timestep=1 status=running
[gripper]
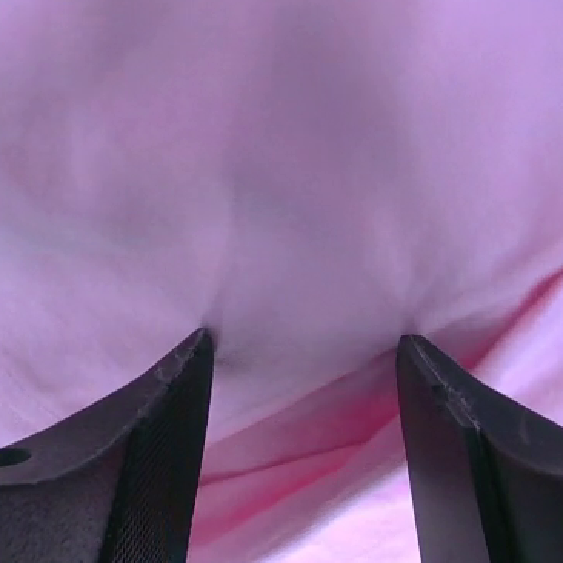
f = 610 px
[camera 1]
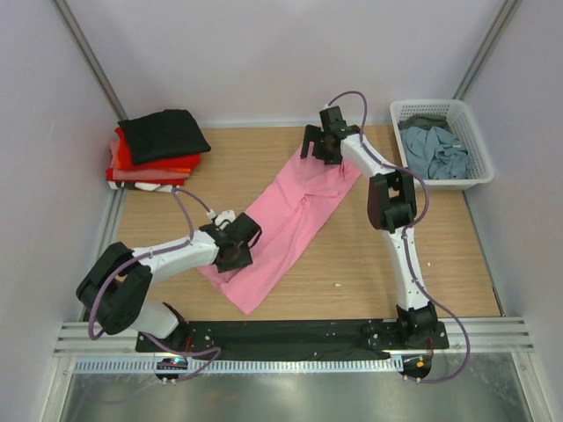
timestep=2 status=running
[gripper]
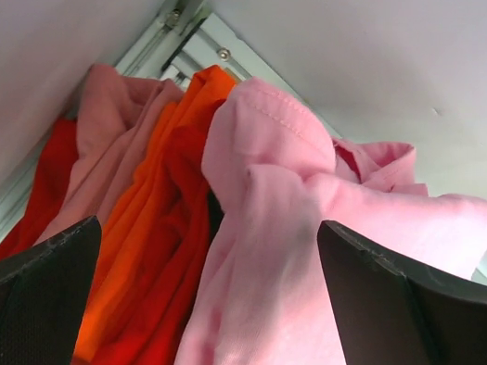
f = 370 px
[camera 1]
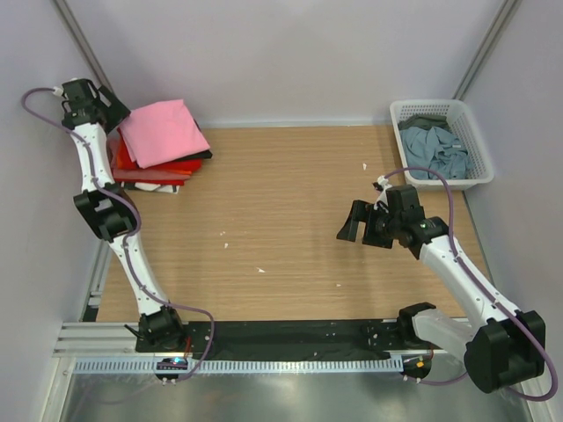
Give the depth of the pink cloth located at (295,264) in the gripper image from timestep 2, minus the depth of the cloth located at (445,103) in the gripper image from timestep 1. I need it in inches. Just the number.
0.8
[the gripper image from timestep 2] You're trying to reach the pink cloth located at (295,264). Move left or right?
right
